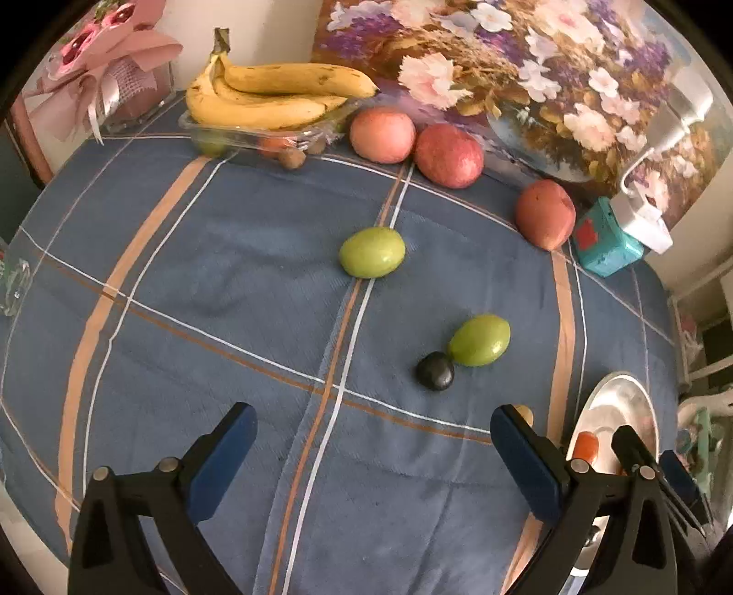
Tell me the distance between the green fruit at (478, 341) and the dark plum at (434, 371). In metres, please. 0.040 metres
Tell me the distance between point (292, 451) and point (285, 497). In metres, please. 0.035 metres
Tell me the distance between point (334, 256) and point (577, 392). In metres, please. 0.275 metres
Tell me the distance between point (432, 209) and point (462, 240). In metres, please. 0.044 metres
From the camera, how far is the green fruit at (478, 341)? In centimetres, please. 19.5 centimetres or so.
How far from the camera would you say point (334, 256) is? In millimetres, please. Point (334, 256) sits about 229 millimetres away.
